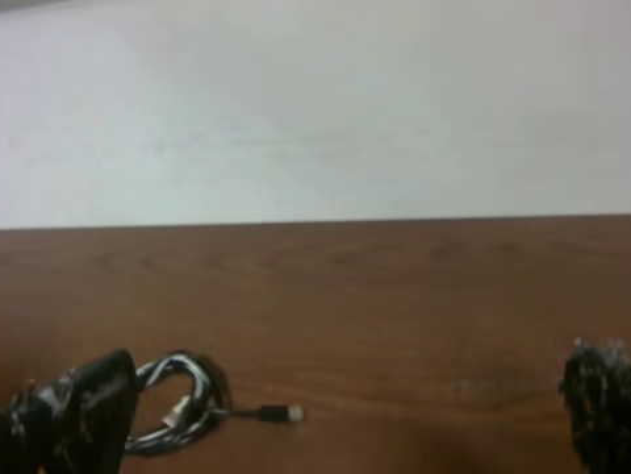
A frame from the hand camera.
the surface at (x=243, y=49) camera distance (inches) = 22.8
the surface at (x=301, y=53) camera distance (inches) = 22.2
the surface at (x=515, y=174) camera distance (inches) = 22.9
the surface at (x=101, y=391) camera distance (inches) = 3.2
the surface at (x=309, y=212) camera distance (inches) = 27.1
